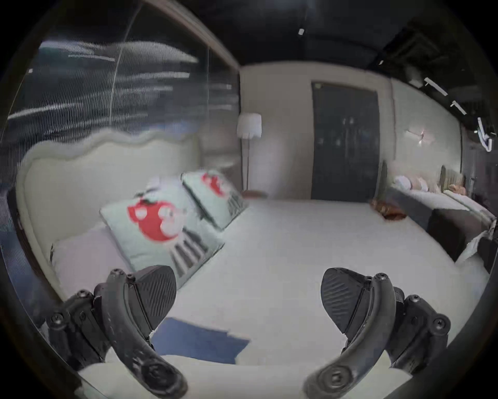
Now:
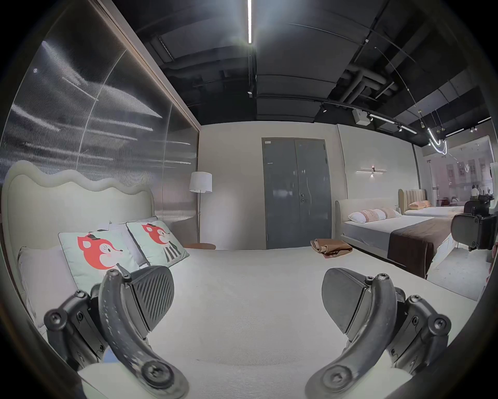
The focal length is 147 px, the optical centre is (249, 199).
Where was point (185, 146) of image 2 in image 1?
[226, 90]
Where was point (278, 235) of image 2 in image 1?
[324, 186]
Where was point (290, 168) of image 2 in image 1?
[341, 116]
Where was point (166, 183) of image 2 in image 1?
[212, 128]
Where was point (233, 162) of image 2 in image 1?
[280, 105]
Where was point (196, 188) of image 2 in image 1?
[244, 132]
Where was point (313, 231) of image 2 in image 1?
[359, 186]
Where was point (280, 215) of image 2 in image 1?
[328, 164]
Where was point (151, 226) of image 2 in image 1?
[210, 176]
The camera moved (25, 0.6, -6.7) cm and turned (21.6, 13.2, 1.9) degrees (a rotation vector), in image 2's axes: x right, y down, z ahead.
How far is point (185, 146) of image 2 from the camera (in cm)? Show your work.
Match in image 1: (226, 90)
Lens distortion: too large to triangulate
Depth by eye ≈ 243.5 cm
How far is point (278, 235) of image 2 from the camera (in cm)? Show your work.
Match in image 1: (324, 186)
Lens distortion: too large to triangulate
Depth by eye ≈ 289.1 cm
